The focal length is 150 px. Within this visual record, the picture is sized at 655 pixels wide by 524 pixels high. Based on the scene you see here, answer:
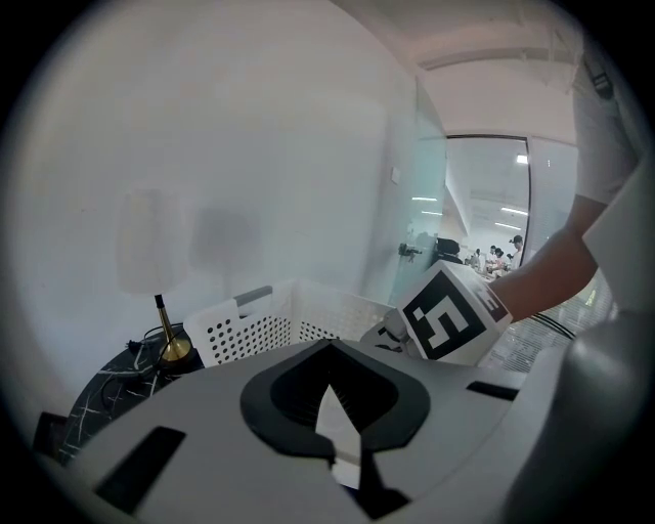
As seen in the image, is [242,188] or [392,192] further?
[392,192]

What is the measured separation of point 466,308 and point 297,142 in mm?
666

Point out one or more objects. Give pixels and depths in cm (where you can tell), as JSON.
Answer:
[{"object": "basket", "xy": [266, 322], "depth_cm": 28.6}, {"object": "table", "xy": [102, 395]}, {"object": "brass-based lamp", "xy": [173, 344]}, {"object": "glass partition", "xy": [481, 206]}]

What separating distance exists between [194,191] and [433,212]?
177.2cm

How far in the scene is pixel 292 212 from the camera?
56.3 cm

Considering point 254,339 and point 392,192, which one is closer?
point 254,339

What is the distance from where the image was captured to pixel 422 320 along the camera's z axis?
0.117 m

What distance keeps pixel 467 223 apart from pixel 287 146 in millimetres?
3684

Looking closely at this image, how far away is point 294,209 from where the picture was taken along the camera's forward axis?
0.564m

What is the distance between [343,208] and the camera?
0.712 m

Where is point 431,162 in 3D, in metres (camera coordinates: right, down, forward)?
(0.924, -0.918, 1.112)

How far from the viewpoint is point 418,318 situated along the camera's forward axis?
12.1 centimetres

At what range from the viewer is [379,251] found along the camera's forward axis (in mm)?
983

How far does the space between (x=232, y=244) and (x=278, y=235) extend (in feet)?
0.545

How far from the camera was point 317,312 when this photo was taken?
0.350 m

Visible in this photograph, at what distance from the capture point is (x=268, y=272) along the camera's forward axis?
0.563 metres

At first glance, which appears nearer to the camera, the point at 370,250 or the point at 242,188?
the point at 242,188

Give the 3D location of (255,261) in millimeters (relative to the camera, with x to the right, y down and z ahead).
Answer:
(-266, -4, 519)
